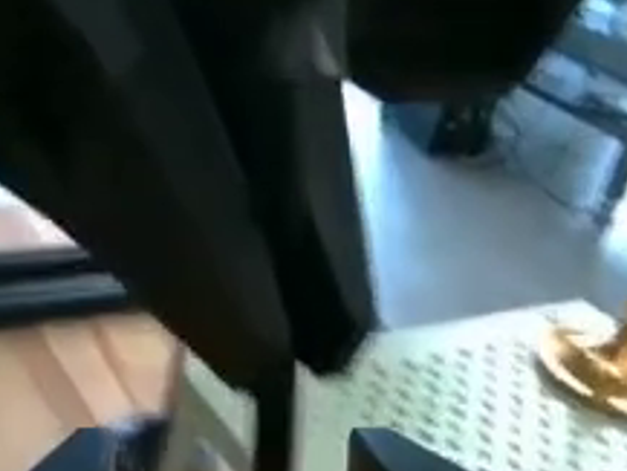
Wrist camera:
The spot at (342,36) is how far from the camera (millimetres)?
125 mm

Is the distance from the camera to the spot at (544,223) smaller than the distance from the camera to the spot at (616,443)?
No

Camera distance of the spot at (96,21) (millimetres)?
110 mm

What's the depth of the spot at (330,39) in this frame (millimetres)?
122 mm

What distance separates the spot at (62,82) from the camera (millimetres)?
121 mm

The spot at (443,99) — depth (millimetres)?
203 mm

